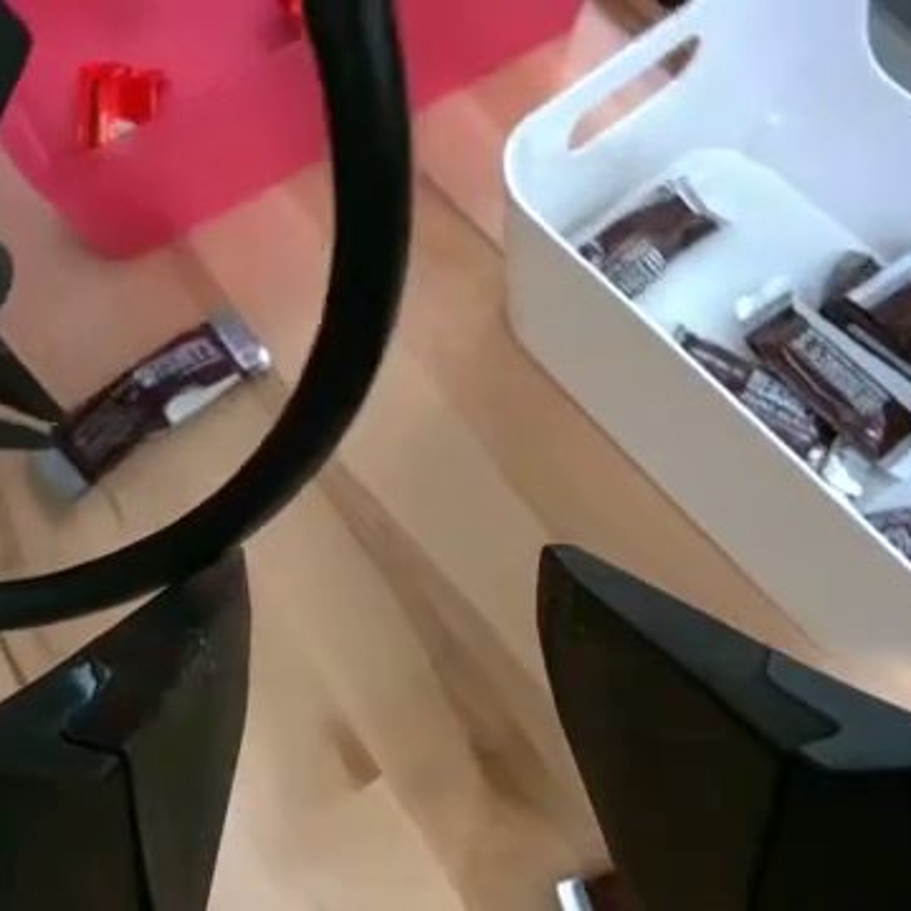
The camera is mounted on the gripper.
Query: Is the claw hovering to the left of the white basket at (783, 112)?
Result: Yes.
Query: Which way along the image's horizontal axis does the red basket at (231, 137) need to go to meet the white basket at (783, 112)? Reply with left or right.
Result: Right.
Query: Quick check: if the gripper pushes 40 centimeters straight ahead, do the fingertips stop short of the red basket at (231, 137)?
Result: No.
